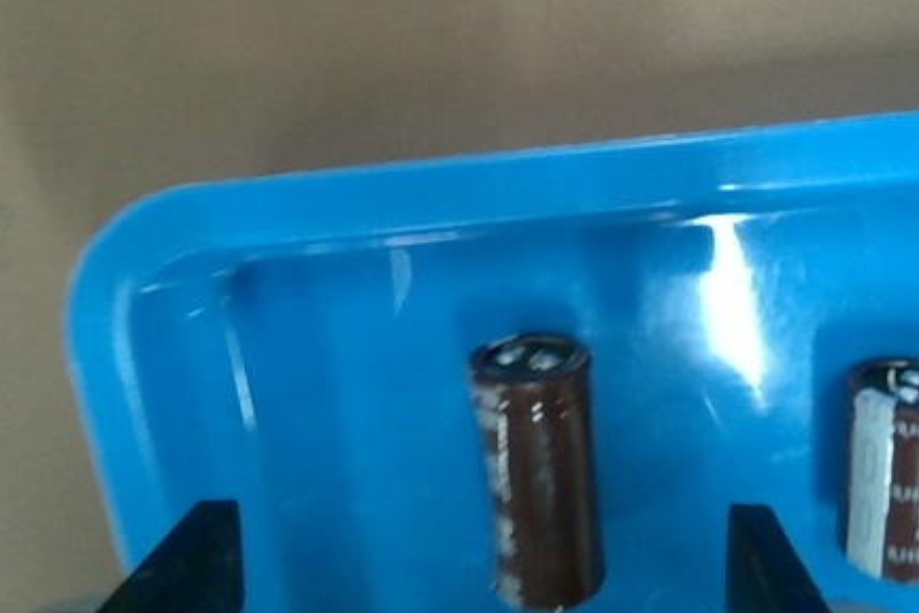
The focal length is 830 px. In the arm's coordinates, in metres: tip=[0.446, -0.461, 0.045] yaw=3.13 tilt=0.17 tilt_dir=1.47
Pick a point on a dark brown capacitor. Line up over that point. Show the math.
Dark brown capacitor: at (532, 388)
Where the gripper would land: (492, 482)
Offset right in the image ≈ 0.009 m
Offset up in the image ≈ 0.025 m
Image right, in the arm's axes = (cos(yaw), sin(yaw)) = (cos(3.13), sin(3.13)) = (-1.000, 0.012)
Image up, in the arm's axes = (-sin(yaw), cos(yaw)) = (-0.012, -1.000)
Move = offset right × image right + offset up × image up = 0.009 × (-1.000, 0.012) + 0.025 × (-0.012, -1.000) = (-0.009, -0.025) m
Target = tip + move = (0.446, -0.461) + (-0.009, -0.025) = (0.437, -0.486) m
Length of the move = √((-0.009)² + (-0.025)²) = 0.027 m
Lined up before the move (within 0.02 m)? 0.027 ≥ 0.02, so no
